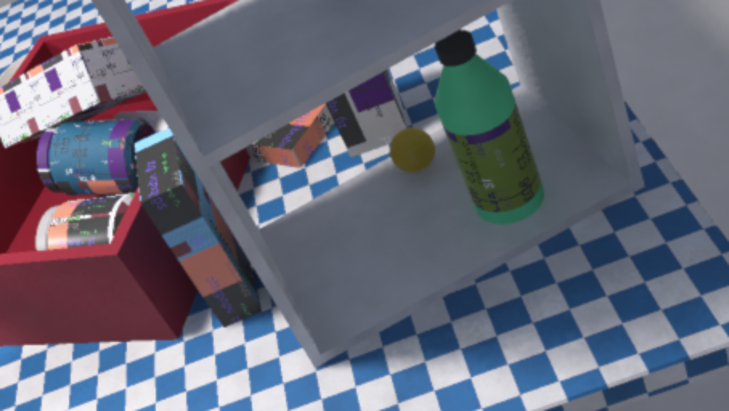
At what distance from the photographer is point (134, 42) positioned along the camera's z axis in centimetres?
60.7

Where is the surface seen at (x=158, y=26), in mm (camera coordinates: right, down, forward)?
(-245, -213, 1140)

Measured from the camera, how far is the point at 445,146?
0.96 metres

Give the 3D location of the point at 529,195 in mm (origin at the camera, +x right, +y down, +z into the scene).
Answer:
(137, -9, 842)

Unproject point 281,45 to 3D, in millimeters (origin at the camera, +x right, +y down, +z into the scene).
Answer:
(-63, -123, 744)

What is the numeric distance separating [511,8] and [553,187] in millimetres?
163

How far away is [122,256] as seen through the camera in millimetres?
835

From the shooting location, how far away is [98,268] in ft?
2.79

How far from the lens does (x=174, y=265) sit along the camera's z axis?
90.9 centimetres

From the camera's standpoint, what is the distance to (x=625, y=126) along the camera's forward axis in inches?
31.61

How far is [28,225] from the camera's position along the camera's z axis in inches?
44.19

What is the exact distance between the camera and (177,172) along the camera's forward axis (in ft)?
2.62

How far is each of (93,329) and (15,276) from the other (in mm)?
92

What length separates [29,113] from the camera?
3.418 feet
